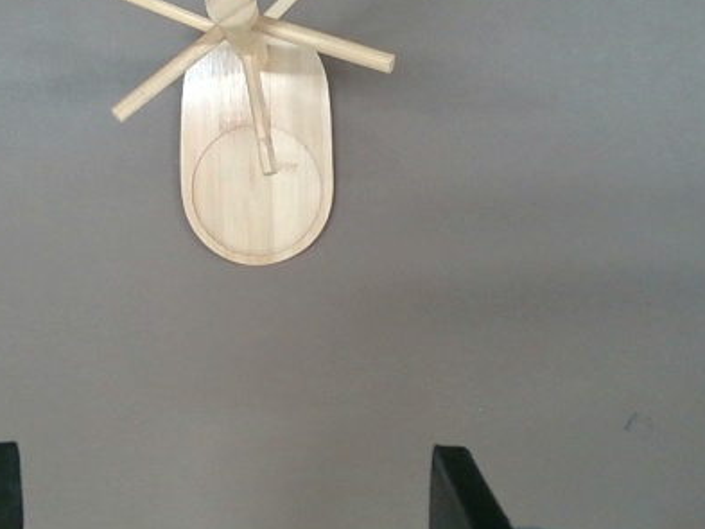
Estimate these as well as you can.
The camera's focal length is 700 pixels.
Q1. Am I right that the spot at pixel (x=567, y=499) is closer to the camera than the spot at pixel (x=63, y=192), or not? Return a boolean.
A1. False

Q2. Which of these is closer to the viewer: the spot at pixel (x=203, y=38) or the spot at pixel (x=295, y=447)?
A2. The spot at pixel (x=203, y=38)

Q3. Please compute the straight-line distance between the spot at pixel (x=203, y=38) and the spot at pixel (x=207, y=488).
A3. 47.2 cm

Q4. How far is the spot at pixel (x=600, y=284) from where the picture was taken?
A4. 68.4 cm

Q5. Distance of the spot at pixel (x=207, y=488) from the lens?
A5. 68.7 cm

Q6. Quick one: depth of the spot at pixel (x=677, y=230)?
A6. 68.1 cm

